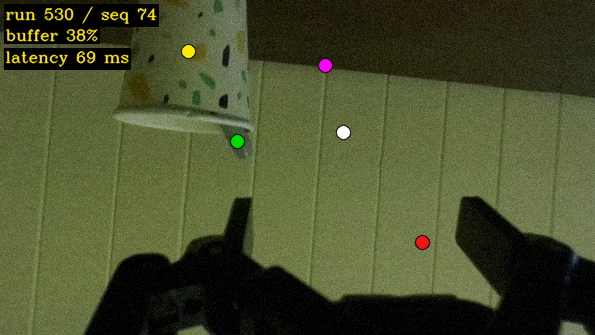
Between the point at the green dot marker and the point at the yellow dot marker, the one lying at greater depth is the point at the green dot marker.
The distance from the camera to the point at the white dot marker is 49 centimetres.
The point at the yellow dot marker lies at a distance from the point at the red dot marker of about 41 centimetres.
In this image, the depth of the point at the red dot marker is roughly 51 centimetres.
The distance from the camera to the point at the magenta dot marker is 48 centimetres.
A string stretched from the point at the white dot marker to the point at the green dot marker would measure 26 centimetres.
